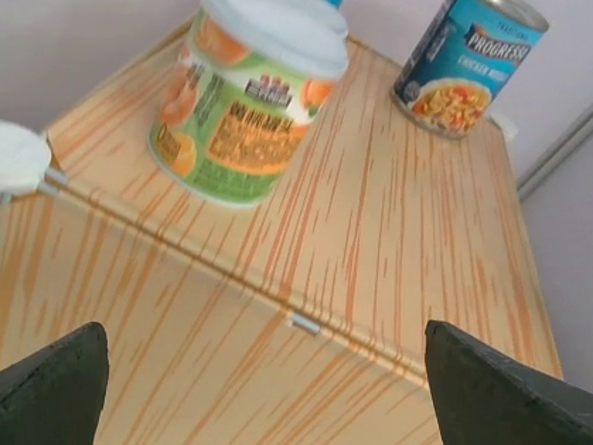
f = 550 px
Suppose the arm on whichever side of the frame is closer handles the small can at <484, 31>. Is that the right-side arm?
yes
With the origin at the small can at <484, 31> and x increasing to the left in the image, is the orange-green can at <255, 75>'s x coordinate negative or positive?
positive
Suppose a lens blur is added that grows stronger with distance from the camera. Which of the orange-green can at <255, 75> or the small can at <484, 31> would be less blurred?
the orange-green can
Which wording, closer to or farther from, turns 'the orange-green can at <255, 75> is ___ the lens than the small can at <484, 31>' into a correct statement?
closer to
